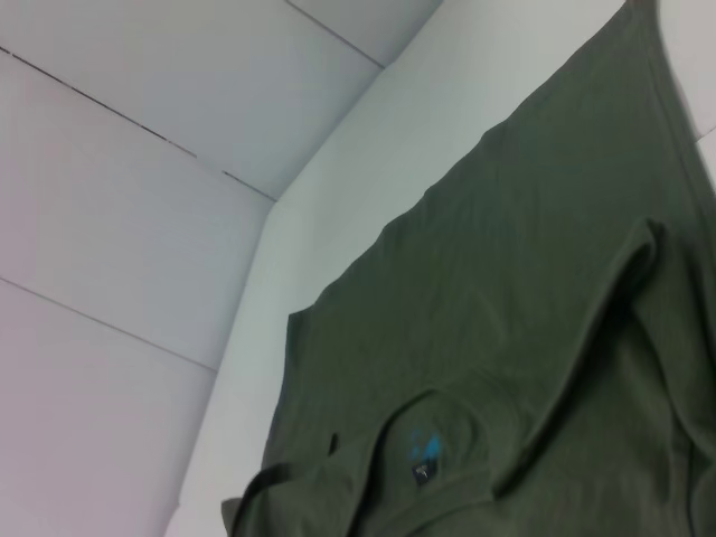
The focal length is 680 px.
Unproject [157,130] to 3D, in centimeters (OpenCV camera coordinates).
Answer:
(-36.6, -24.9, 120.3)

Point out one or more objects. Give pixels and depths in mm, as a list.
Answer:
- white wall [135,168]: 1159 mm
- shirt [526,281]: 447 mm

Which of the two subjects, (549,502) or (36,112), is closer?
(549,502)

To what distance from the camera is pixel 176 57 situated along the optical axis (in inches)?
42.78

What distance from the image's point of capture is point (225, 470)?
2.630ft

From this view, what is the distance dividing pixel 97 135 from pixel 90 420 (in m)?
0.488

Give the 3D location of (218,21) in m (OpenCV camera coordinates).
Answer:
(-0.220, -0.377, 1.030)

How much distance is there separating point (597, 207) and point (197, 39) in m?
0.820

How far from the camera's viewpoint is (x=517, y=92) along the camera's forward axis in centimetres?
59.6

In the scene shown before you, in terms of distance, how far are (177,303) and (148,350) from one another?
0.096m

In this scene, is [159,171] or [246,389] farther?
[159,171]

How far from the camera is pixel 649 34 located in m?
0.461

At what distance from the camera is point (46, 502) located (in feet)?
2.815

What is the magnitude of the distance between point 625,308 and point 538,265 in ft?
0.355

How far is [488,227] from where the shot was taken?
52.6 cm

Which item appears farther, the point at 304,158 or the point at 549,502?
the point at 304,158

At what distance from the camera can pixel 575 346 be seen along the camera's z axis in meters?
0.339

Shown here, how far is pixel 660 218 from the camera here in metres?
0.366
